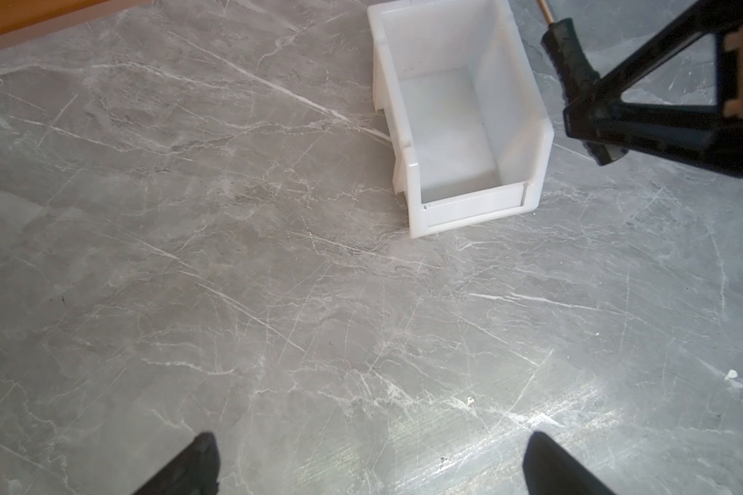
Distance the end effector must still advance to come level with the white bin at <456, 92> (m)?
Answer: 0.324 m.
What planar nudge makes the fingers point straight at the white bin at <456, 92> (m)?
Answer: 0.090 m to the right, 0.096 m up.
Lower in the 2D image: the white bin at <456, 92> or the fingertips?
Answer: The fingertips.
